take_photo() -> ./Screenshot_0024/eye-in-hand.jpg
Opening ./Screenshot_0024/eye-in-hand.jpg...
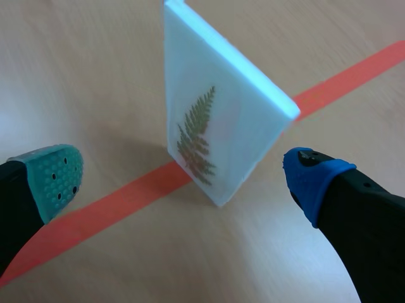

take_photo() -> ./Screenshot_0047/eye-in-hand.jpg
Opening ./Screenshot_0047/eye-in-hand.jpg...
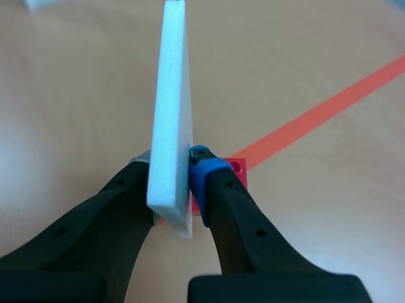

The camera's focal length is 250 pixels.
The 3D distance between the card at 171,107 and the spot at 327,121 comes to 9 in.
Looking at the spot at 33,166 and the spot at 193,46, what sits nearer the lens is the spot at 33,166.
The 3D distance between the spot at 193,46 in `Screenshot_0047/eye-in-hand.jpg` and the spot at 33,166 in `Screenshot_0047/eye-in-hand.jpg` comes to 8 in.
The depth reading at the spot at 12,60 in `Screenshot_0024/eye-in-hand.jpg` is 8 in.
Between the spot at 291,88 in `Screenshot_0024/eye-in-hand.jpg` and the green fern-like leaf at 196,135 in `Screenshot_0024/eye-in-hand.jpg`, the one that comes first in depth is the green fern-like leaf at 196,135 in `Screenshot_0024/eye-in-hand.jpg`.
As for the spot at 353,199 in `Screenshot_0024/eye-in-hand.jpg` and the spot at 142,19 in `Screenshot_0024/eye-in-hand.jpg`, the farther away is the spot at 142,19 in `Screenshot_0024/eye-in-hand.jpg`.
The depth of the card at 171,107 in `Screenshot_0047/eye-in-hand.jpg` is 3 in.
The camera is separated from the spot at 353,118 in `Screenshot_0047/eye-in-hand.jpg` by 10 in.
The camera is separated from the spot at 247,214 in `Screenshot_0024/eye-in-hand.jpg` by 7 in.
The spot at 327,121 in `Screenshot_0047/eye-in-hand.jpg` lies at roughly 10 in from the camera.
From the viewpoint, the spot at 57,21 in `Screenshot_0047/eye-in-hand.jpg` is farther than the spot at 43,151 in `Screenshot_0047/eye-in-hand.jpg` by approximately 4 in.
